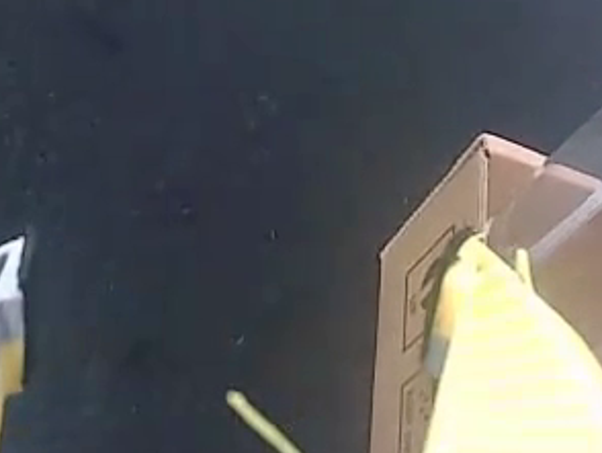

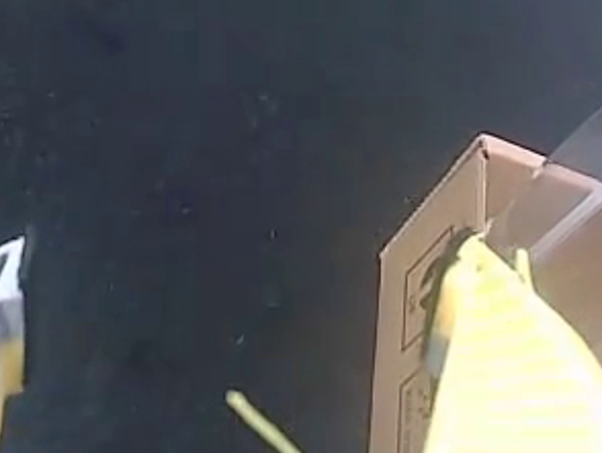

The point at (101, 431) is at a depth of 202 millimetres.
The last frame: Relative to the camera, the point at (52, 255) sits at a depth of 220 millimetres.
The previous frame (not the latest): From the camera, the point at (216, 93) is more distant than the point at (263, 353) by 44 millimetres.
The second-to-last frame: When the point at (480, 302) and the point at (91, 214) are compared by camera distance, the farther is the point at (91, 214).
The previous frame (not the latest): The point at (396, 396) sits 226 millimetres from the camera.
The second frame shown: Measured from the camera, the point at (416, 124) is 303 millimetres away.
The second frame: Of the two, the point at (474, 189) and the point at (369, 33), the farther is the point at (369, 33).
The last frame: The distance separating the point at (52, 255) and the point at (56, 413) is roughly 39 millimetres.
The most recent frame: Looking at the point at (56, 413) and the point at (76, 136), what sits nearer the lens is the point at (56, 413).
